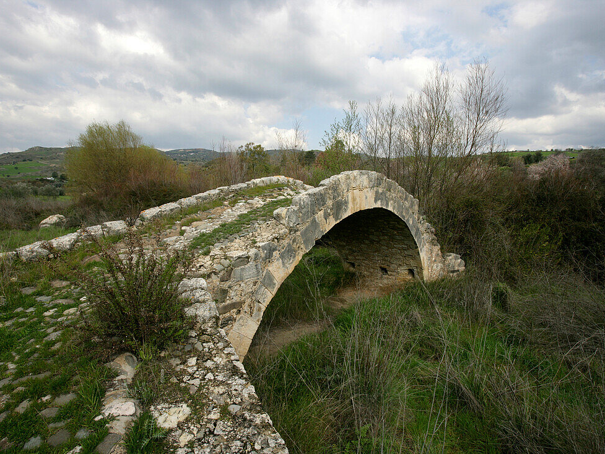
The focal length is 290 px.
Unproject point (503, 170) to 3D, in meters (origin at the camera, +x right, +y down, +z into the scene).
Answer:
(7.97, -2.27, 11.84)

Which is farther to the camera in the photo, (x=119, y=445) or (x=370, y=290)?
(x=370, y=290)

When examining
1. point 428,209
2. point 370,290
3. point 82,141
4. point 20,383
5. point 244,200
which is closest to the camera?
point 20,383

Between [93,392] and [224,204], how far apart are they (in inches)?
175

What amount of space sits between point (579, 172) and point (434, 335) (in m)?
11.0

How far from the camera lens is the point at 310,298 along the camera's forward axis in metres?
7.03

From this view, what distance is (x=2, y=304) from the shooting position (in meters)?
2.78

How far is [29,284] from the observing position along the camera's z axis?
321cm

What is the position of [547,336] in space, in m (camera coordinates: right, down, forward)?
(4.09, 1.83, 4.99)

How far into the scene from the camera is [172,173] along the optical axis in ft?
44.3

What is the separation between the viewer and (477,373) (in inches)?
151

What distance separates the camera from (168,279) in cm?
283

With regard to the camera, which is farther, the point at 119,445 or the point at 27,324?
the point at 27,324

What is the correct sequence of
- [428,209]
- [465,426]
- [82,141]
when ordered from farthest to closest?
1. [82,141]
2. [428,209]
3. [465,426]

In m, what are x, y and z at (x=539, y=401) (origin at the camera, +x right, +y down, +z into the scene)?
(2.84, 2.10, 3.59)

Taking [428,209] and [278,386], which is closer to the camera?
[278,386]

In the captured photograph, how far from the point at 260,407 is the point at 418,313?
4.41m

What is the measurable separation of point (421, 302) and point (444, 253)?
8.59 feet

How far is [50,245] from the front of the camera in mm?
3527

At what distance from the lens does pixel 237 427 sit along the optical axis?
70.1 inches

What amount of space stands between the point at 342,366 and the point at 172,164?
14556 millimetres

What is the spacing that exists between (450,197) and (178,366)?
1002 cm

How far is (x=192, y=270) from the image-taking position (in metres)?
3.51
